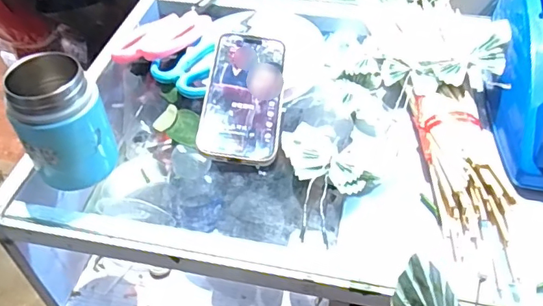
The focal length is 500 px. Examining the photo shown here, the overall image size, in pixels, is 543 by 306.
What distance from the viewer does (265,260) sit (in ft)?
1.314

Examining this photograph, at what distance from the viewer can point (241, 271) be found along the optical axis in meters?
0.402

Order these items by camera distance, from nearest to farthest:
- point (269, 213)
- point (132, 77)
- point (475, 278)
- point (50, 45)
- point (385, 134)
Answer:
point (475, 278) < point (269, 213) < point (385, 134) < point (132, 77) < point (50, 45)

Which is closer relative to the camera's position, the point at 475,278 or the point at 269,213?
the point at 475,278

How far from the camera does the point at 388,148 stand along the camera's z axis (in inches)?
18.70

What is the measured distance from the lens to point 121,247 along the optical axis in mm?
411

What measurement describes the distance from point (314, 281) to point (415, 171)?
0.143 m

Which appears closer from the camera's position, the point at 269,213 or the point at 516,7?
the point at 269,213

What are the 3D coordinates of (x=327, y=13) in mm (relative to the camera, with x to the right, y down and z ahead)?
(71, -175, 637)

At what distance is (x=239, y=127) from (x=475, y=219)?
21.9cm

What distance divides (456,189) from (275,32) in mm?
278

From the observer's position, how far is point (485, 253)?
0.396 metres

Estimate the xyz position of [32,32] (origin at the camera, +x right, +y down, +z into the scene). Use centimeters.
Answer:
(-72.0, -36.2, 151.7)

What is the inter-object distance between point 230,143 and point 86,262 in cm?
24.9

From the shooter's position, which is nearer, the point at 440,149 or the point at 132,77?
the point at 440,149

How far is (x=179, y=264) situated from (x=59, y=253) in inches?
7.21

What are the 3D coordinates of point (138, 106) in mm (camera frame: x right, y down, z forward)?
(-168, -58, 633)

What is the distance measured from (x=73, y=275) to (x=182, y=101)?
0.236m

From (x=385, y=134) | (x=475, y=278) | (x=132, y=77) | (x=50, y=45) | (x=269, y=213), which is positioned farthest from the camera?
(x=50, y=45)

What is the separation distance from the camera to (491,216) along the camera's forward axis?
40.1cm

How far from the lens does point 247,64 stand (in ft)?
1.656

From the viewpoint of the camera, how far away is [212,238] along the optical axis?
410 mm

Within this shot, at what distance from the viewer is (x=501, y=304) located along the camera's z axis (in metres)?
0.367
